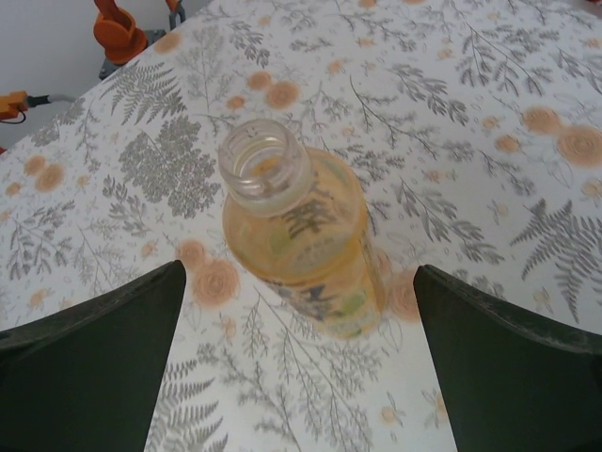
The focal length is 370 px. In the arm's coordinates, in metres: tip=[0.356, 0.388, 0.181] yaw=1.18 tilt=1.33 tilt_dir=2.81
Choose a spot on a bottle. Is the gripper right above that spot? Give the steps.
Bottle: pixel (301, 245)
Where the gripper would land: (298, 272)
Error right in the image ≈ 0.004 m
Error up in the image ≈ 0.006 m
Image right, in the arm's axes = (cos(yaw), sin(yaw)) = (cos(1.18), sin(1.18)) = (0.381, 0.925)
Image up, in the arm's axes = (-sin(yaw), cos(yaw)) = (-0.925, 0.381)
Move = error right × image right + error up × image up = 0.004 × (0.381, 0.925) + 0.006 × (-0.925, 0.381) = (-0.004, 0.006) m
New position = tip + move = (0.356, 0.388) + (-0.004, 0.006) = (0.352, 0.394) m
Length of the move = √((-0.004)² + 0.006²) = 0.007 m
Lined up (within 0.02 m)? 0.007 < 0.02, so yes
